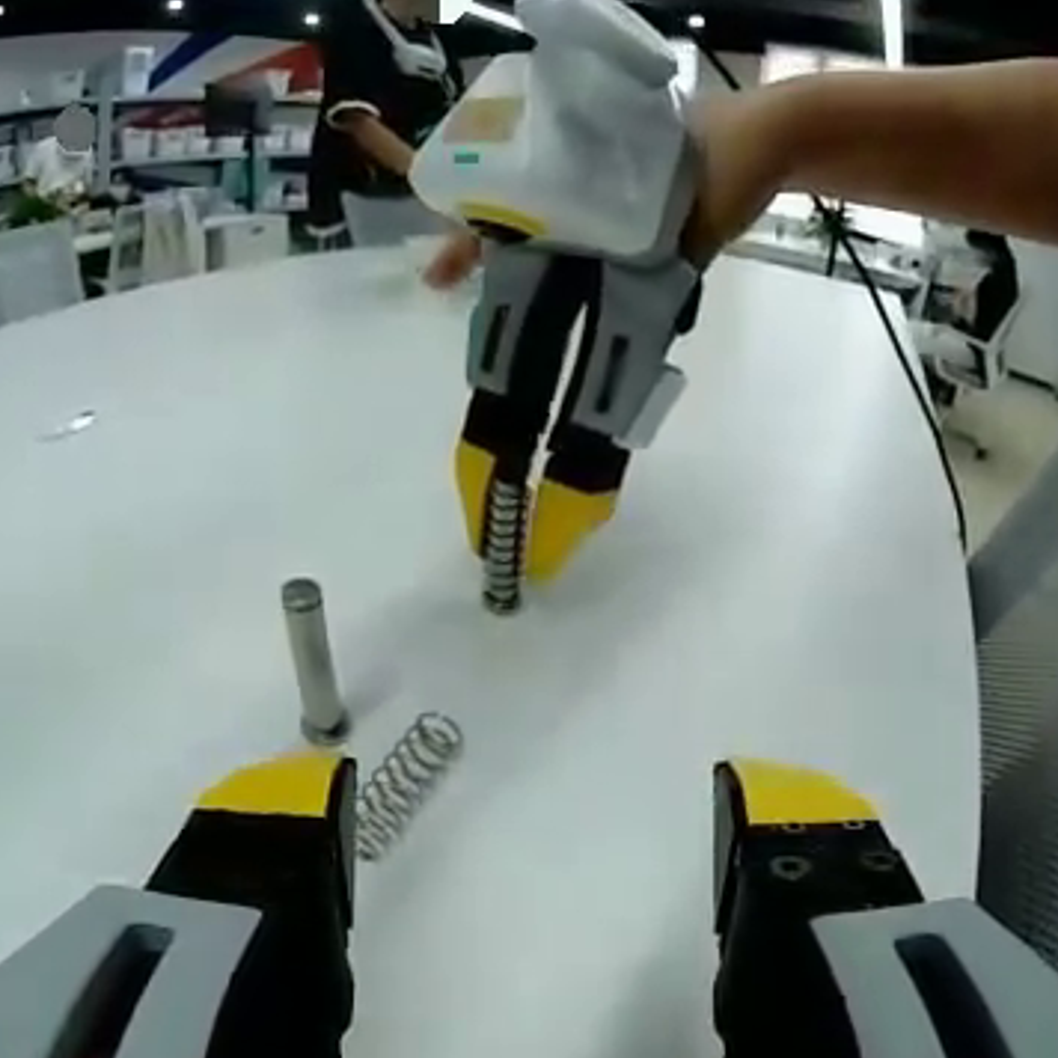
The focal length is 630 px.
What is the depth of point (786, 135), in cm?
20.6
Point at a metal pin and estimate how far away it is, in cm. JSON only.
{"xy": [319, 708], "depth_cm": 17.5}
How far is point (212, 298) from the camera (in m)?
0.794
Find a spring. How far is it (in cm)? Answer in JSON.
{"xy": [506, 524], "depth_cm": 24.3}
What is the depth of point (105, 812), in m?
0.134
